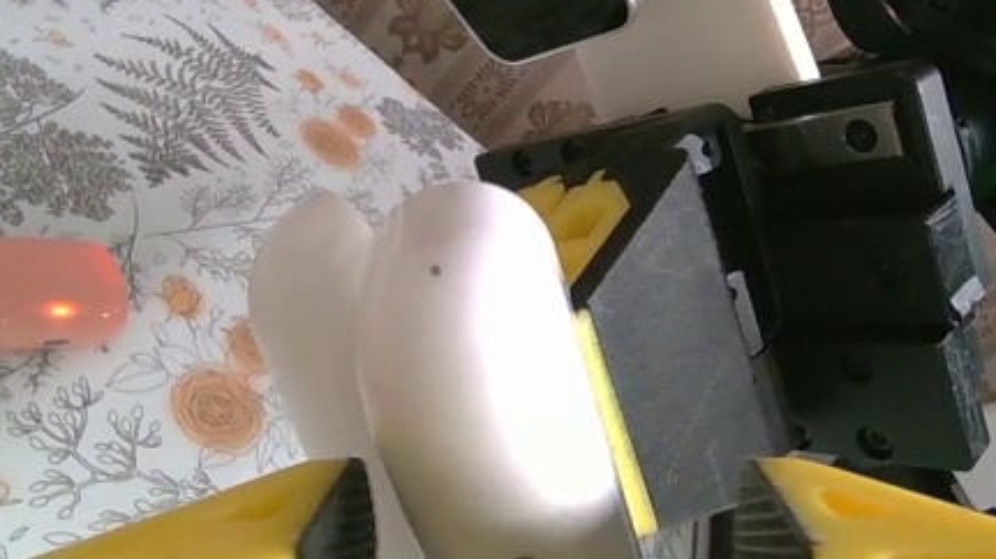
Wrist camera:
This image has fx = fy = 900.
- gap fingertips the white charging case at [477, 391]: 20 mm
